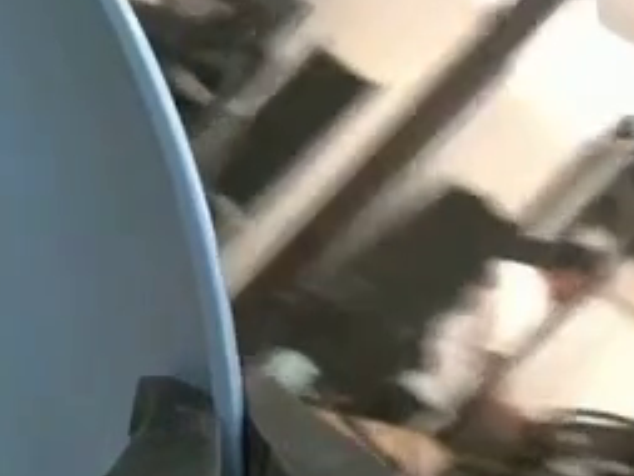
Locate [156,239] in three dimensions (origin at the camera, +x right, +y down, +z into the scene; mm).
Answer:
(-24, 0, 117)

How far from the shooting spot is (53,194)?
0.120 m

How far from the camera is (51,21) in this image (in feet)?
0.378

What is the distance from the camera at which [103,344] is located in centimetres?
12.0

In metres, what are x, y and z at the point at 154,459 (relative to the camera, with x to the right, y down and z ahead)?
(-0.016, 0.022, 0.078)

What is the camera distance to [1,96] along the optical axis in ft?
0.388

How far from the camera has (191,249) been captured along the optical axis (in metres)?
0.102

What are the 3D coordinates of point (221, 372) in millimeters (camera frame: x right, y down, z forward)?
(-12, 16, 98)

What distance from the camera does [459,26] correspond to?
3156 mm

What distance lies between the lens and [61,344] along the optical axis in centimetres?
12.1

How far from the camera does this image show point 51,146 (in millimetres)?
119

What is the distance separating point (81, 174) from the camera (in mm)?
119
